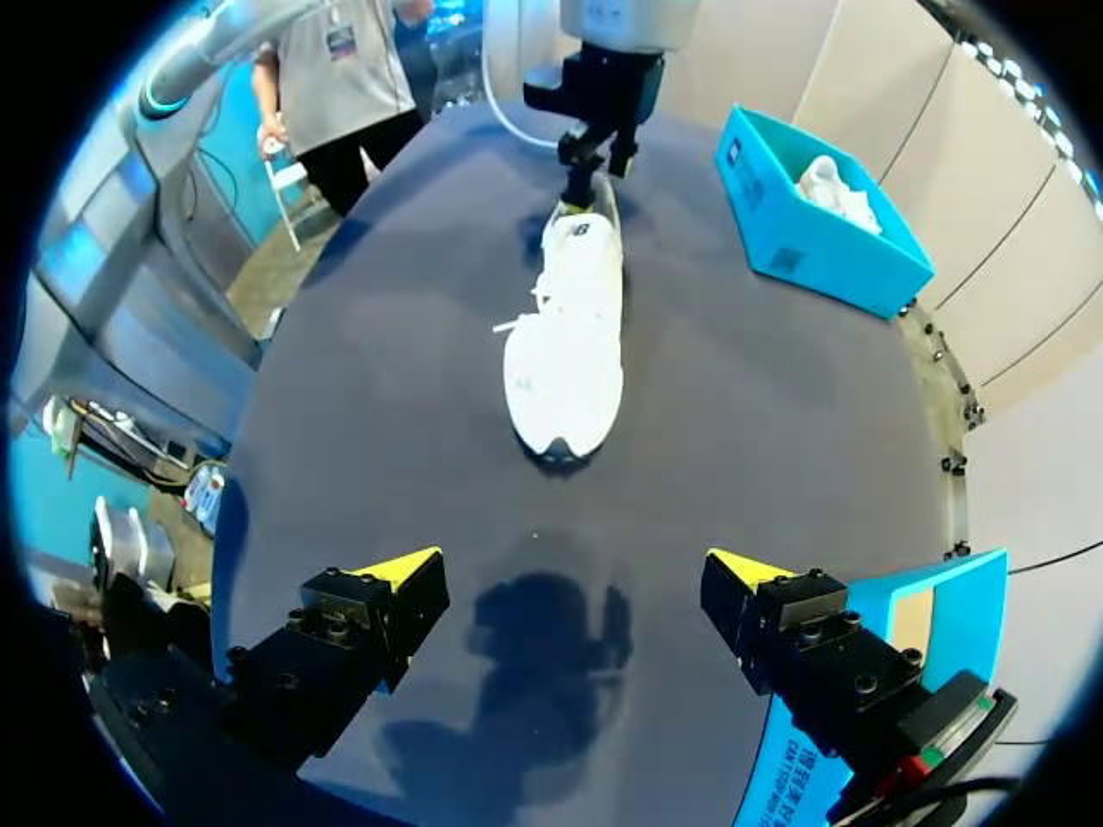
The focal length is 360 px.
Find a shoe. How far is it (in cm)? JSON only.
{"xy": [560, 362], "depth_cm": 26.6}
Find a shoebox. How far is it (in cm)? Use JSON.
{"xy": [798, 242], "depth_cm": 36.2}
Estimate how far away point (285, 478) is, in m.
0.295
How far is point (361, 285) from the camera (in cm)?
38.9
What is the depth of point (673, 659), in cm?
26.3
